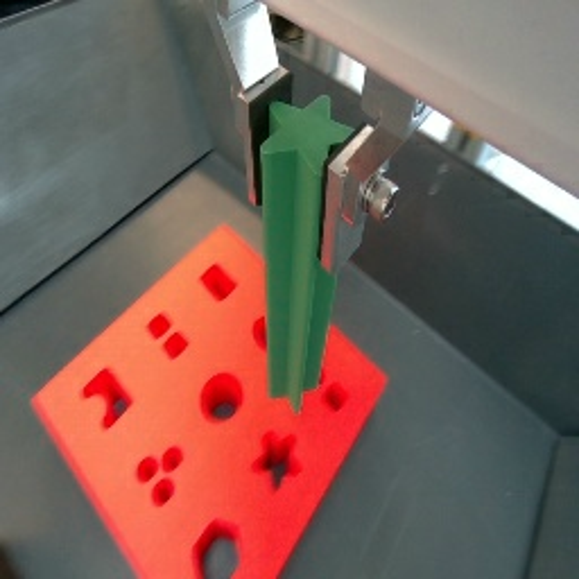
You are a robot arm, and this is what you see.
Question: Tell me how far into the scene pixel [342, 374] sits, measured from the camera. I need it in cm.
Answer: 34.1

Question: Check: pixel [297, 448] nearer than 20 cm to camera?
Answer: No.

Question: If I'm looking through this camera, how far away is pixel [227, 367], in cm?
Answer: 33.4

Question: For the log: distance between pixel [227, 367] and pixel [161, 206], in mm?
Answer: 248

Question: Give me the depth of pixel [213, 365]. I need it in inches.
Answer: 13.2

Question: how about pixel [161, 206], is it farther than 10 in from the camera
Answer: Yes.

